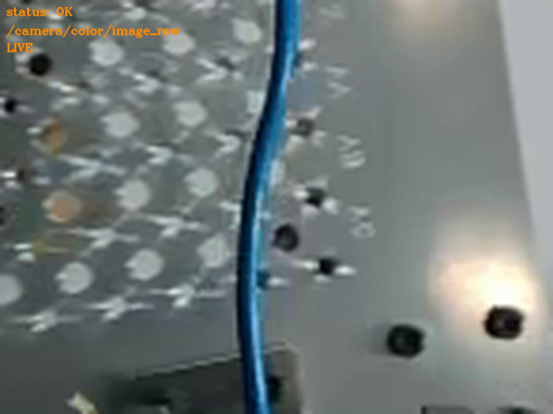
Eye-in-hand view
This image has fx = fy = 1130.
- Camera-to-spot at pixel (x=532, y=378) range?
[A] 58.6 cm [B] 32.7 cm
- B
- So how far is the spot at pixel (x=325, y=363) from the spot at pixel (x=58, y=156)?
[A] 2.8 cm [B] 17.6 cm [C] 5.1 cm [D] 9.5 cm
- D
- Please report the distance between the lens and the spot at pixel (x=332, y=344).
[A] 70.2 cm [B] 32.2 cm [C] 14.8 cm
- B
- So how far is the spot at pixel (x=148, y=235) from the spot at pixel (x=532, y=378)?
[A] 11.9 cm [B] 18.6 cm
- A
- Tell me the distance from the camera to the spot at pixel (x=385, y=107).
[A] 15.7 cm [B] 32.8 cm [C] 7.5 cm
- B
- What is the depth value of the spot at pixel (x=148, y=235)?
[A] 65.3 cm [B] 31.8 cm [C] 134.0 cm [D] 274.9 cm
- B
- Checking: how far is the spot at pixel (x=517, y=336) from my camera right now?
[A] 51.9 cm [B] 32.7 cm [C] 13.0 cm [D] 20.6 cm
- B
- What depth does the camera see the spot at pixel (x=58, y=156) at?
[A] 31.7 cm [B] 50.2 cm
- A
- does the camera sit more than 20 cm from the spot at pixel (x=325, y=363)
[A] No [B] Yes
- B
